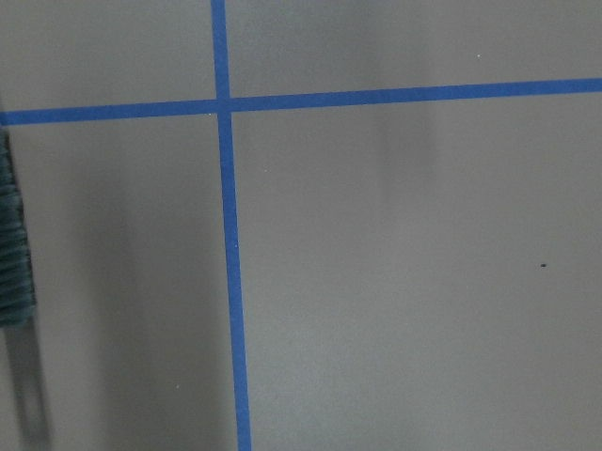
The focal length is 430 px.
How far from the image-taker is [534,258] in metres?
0.320

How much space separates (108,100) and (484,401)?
1.164ft

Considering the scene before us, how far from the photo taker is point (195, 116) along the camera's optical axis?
0.312 meters

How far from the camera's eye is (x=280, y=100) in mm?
312

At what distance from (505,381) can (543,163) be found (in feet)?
0.541

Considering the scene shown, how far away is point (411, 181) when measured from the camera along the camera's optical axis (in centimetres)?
31.6

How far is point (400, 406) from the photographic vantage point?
32.6 cm

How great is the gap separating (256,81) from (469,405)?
0.942 feet

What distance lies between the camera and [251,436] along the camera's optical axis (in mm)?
327

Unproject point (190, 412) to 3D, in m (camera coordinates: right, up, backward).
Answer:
(-0.084, -0.141, -0.326)

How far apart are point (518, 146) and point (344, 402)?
0.748ft

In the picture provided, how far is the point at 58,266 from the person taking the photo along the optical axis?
0.319m

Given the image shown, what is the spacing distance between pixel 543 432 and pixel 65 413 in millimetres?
360

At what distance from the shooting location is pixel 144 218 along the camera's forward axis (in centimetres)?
31.7

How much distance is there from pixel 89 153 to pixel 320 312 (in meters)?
0.203

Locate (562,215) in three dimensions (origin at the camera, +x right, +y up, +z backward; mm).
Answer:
(191, 6, -318)

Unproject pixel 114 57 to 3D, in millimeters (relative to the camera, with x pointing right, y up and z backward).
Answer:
(-134, 119, -309)

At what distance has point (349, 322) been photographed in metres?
0.322
